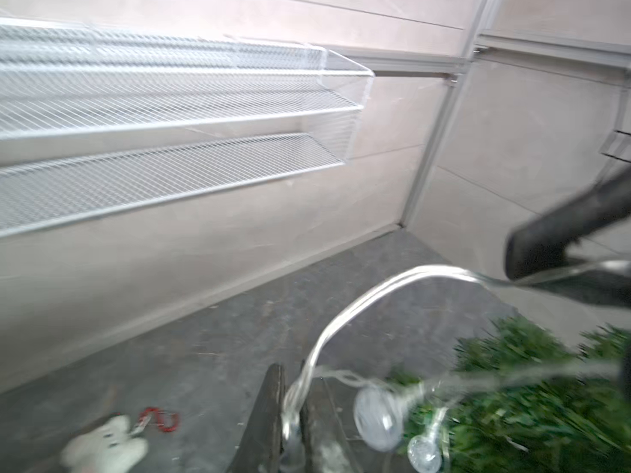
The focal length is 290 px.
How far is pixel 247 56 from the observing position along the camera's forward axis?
364mm

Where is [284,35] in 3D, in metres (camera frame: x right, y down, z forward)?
(-0.047, -0.277, 0.405)

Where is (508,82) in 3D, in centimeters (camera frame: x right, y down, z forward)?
(41.4, -31.3, 63.7)

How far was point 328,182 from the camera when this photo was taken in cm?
63.0

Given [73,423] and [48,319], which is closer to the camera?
[73,423]

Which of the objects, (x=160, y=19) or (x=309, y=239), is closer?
(x=160, y=19)

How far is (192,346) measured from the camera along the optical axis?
1.597 ft

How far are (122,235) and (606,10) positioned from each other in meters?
0.87

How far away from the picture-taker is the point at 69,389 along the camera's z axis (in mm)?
404

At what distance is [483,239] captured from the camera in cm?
77.5

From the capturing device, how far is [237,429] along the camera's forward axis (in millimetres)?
410

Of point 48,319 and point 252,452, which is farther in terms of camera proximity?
point 48,319

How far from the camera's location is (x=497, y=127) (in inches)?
26.71

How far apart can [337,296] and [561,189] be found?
505 millimetres

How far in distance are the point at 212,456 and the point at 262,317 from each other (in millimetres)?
215

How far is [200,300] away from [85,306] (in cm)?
18.5

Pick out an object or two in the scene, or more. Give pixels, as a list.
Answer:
- string light (368, 295)

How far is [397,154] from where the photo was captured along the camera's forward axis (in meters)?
0.73
